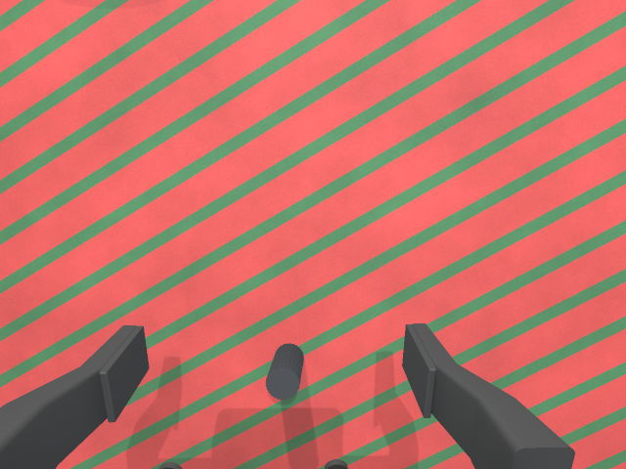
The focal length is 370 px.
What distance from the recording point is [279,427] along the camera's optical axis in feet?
0.654

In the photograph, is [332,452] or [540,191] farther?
[332,452]

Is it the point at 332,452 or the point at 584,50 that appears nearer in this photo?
the point at 584,50

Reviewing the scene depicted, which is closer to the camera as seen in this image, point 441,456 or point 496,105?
point 496,105

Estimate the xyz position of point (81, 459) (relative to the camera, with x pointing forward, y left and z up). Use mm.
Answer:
(207, 130, -127)

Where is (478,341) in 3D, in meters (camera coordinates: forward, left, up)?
(0.188, -0.085, -0.055)

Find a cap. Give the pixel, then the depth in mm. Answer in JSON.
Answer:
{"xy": [286, 371], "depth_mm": 167}

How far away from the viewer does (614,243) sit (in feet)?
0.589

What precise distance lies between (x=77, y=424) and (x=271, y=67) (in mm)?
161

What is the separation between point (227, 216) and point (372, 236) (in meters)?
0.074

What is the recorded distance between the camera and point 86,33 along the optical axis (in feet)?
0.592

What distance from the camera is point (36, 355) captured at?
20.1 centimetres

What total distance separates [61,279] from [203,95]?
0.123 metres

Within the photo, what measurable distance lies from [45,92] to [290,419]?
0.692ft

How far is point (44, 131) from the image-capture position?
187 mm

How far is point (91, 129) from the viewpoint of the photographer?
18.6 cm

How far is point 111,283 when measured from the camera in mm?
195

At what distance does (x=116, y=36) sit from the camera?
0.180 metres
